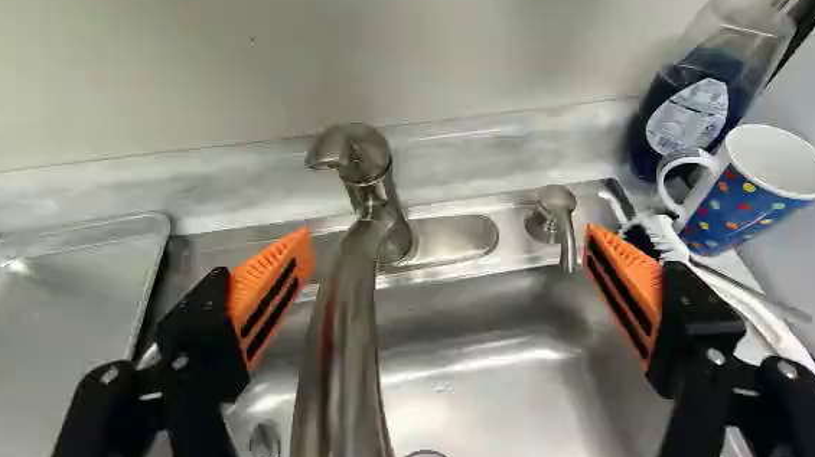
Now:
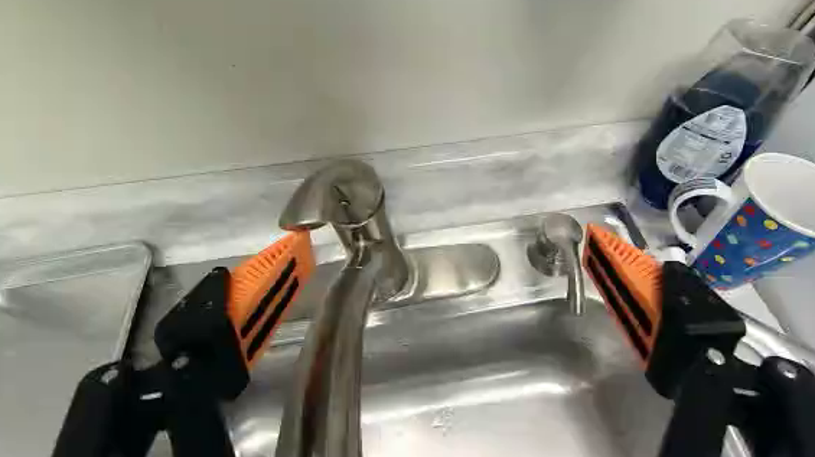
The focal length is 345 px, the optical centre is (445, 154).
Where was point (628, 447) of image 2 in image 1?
[619, 406]
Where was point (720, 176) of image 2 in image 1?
[705, 147]
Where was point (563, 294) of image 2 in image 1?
[556, 260]
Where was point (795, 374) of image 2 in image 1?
on the gripper
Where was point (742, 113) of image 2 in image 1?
[724, 86]
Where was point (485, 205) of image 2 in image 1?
[485, 180]
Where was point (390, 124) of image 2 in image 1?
[395, 99]
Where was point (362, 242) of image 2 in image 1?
[371, 202]
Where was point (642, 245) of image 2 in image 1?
[633, 217]
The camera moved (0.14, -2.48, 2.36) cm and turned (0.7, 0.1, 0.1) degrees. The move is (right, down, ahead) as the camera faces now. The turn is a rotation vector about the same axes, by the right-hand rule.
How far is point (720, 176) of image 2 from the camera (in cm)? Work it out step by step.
Same point in image 1: (705, 147)
Lens distortion: small
With the camera's turn undone = (705, 147) rotated by (-0.7, -0.1, -0.1) degrees = (704, 151)
Parallax in y = 151 − 176 = -25 px
Pixels from centre = 151 − 154 = -3 px
Depth = (focal length × move down − pixels from centre × move ahead) / parallax = (345 × (-2.48) − (-3) × 2.36) / (-25) = (-855.6 − (-7.08)) / (-25) = -848.52 / (-25) = 33.9 cm
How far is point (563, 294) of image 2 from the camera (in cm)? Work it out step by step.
Same point in image 1: (556, 260)
Lens distortion: small
With the camera's turn undone = (556, 260) rotated by (-0.7, -0.1, -0.1) degrees = (556, 264)
Parallax in y = 264 − 294 = -30 px
Pixels from centre = 264 − 154 = 110 px
Depth = (focal length × move down − pixels from centre × move ahead) / parallax = (345 × (-2.48) − 110 × 2.36) / (-30) = (-855.6 − 259.6) / (-30) = -1115.2 / (-30) = 37.2 cm
